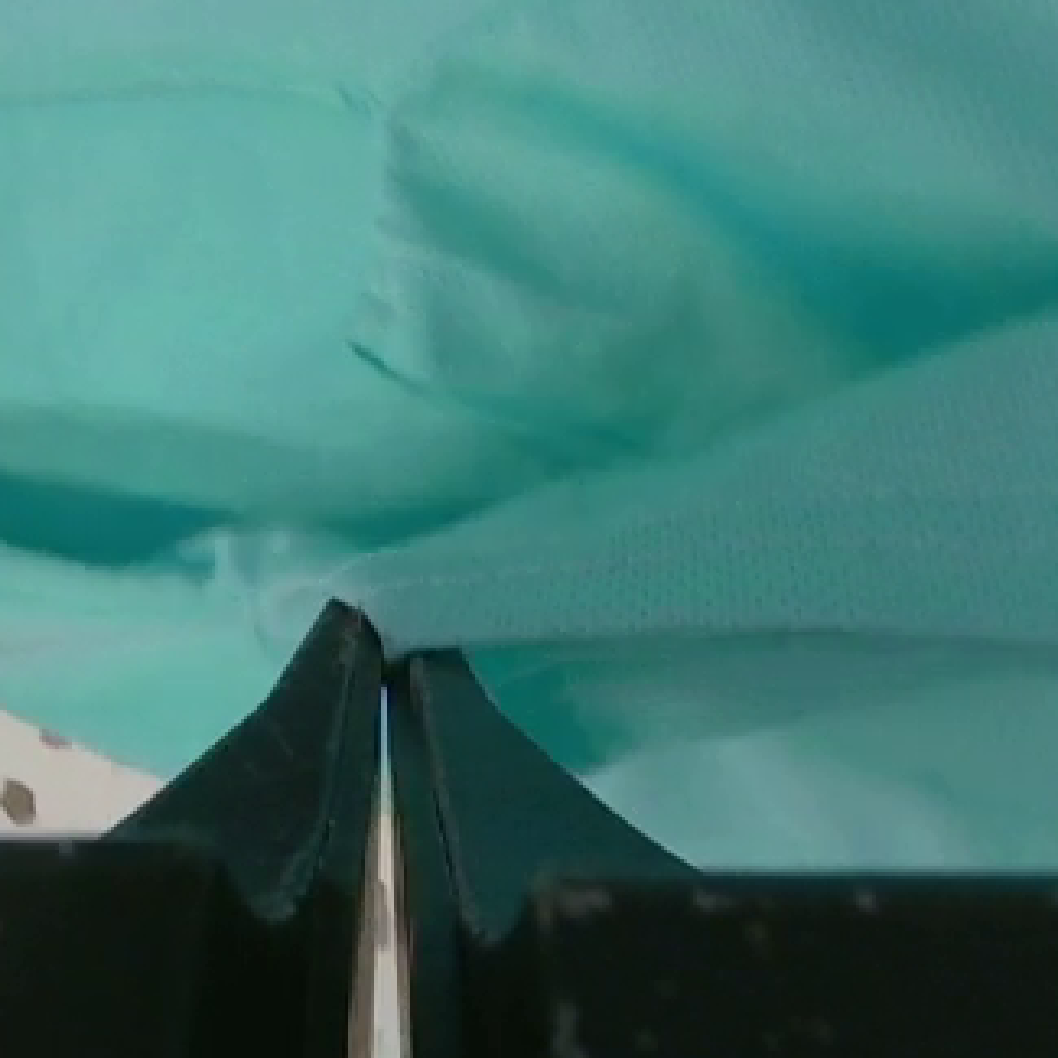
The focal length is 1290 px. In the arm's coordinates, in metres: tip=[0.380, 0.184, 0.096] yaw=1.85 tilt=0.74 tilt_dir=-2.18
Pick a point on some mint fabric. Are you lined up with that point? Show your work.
Mint fabric: pixel (714, 196)
Where the gripper would land if it went straight down: (600, 464)
Gap right in the image ≈ 0.013 m
Gap up in the image ≈ 0.043 m
Image right, in the arm's axes = (cos(yaw), sin(yaw)) = (cos(1.85), sin(1.85)) = (-0.276, 0.961)
Image up, in the arm's axes = (-sin(yaw), cos(yaw)) = (-0.961, -0.276)
Move = gap right × image right + gap up × image up = 0.013 × (-0.276, 0.961) + 0.043 × (-0.961, -0.276) = (-0.045, 0.001) m
Goal = tip + move = (0.380, 0.184) + (-0.045, 0.001) = (0.335, 0.185) m
Distance to move = √((-0.045)² + 0.001²) = 0.045 m
Lined up (within 0.02 m)? 0.045 ≥ 0.02, so no
